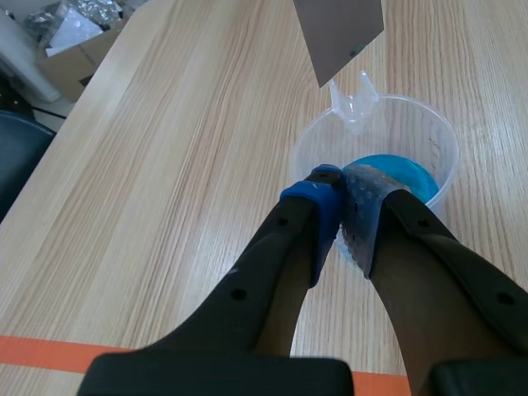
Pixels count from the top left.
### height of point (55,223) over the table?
It's 0.0 centimetres up.

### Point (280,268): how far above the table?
Its height is 18.1 centimetres.

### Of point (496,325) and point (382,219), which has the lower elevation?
Point (382,219) is lower.

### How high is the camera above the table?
It's 25.1 centimetres up.

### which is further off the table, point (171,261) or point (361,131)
It's point (361,131).

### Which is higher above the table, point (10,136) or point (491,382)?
Point (491,382) is higher.

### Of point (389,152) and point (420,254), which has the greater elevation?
Point (420,254) is higher.

